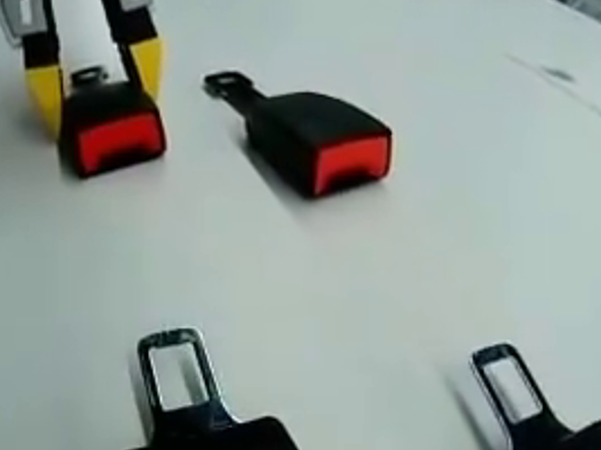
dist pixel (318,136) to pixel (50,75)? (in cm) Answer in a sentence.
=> A string stretched from pixel (318,136) to pixel (50,75) would measure 16.4 centimeters.
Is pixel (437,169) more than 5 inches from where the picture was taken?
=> Yes.
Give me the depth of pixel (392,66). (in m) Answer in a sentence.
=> The distance between the lens and pixel (392,66) is 0.396 meters.
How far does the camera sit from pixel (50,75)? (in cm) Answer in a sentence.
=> The z-distance from the camera to pixel (50,75) is 24.9 centimeters.
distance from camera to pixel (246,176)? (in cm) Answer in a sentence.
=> Along the camera's viewing axis, pixel (246,176) is 24.9 centimeters out.
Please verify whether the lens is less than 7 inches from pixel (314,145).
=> No.
